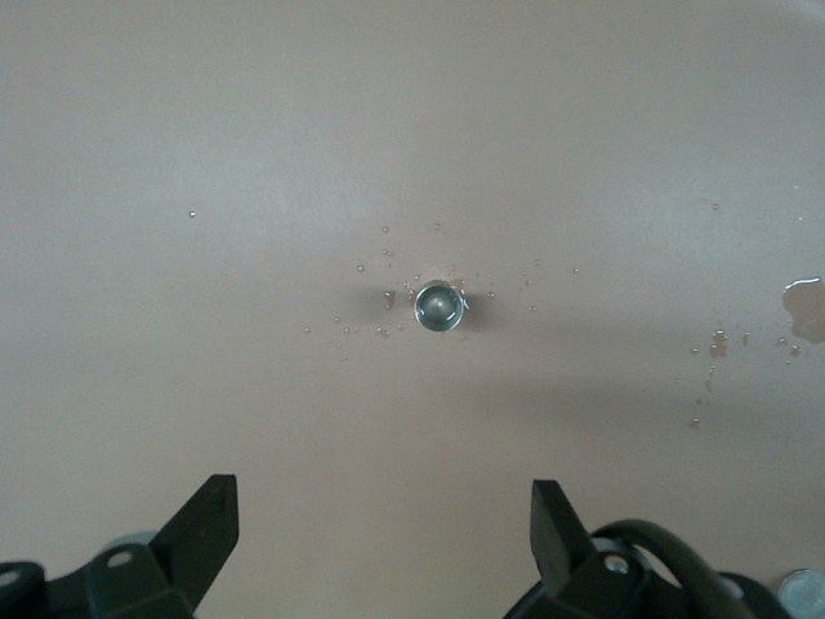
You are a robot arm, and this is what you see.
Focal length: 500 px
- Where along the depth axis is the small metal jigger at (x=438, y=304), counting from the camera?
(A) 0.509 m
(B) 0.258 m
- (A)
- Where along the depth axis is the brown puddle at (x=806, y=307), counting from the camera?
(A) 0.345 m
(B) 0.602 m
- (B)
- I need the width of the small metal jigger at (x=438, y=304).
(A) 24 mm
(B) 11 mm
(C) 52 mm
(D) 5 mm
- (C)
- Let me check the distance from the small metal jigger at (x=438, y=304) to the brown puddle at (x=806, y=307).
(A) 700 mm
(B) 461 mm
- (B)
